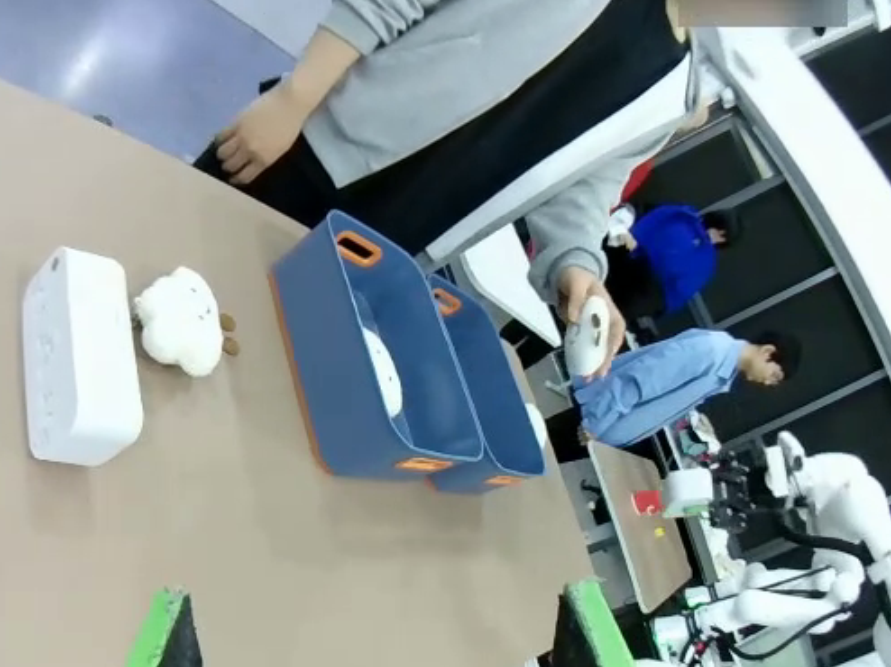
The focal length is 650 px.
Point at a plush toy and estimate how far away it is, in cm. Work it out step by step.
Pixel: (186, 332)
Edges: (152, 283), (214, 370)
Size in the image = √((214 - 152)² + (370 - 283)²) = 107 px
Physical size ≈ 8.7 cm
Distance = focal length × physical size / size in the image = 650 × 8.7 / 107 = 52.9 cm
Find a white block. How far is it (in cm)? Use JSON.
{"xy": [82, 383], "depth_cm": 35.2}
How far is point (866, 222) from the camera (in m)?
3.63
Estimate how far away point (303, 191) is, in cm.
89.0
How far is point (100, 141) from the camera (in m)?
0.54
